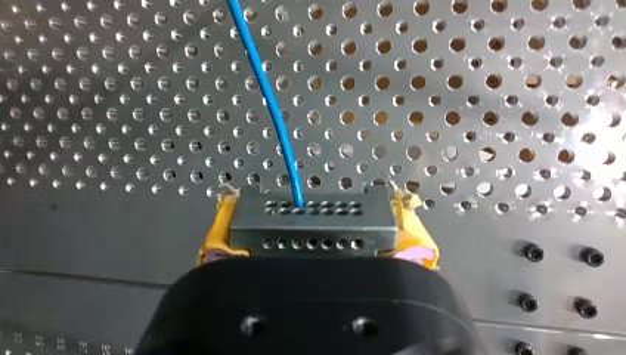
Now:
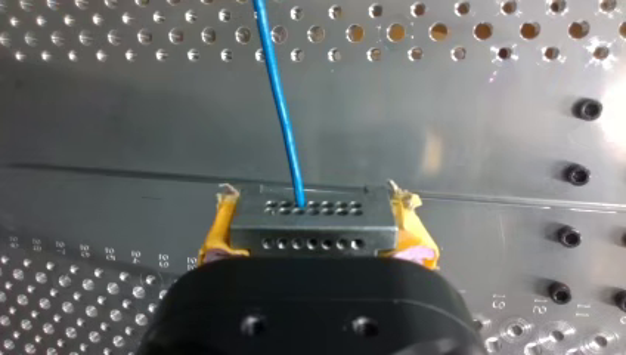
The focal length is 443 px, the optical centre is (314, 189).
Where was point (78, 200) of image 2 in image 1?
[101, 306]
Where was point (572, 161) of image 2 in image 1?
[522, 292]
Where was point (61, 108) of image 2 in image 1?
[90, 228]
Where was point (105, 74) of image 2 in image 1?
[132, 203]
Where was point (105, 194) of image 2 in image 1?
[126, 302]
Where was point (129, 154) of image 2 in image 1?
[149, 269]
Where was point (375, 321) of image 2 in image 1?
on the gripper
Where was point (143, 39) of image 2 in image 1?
[167, 176]
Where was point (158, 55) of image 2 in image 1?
[180, 190]
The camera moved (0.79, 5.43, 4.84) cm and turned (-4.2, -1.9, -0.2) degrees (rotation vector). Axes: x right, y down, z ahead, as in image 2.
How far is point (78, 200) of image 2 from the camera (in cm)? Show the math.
Match in image 1: (101, 306)
Lens distortion: small
Without the rotation = (101, 306) rotated by (4.2, 1.9, 0.2) degrees = (122, 270)
Shift in y = 270 - 200 = 70 px
Pixels from centre = 270 - 189 = 81 px
Depth = (focal length · move down - pixels from centre · move ahead) / shift = (443 · 5.43 - 81 · 4.84) / 70 = (2405.49 - 392.04) / 70 = 2013.45 / 70 = 28.8 cm
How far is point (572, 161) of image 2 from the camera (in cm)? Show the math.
Match in image 1: (522, 292)
Lens distortion: small
Without the rotation = (522, 292) rotated by (4.2, 1.9, 0.2) degrees = (537, 260)
Shift in y = 260 - 161 = 99 px
Pixels from centre = 260 - 189 = 71 px
Depth = (focal length · move down - pixels from centre · move ahead) / shift = (443 · 5.43 - 71 · 4.84) / 99 = (2405.49 - 343.64) / 99 = 2061.85 / 99 = 20.8 cm
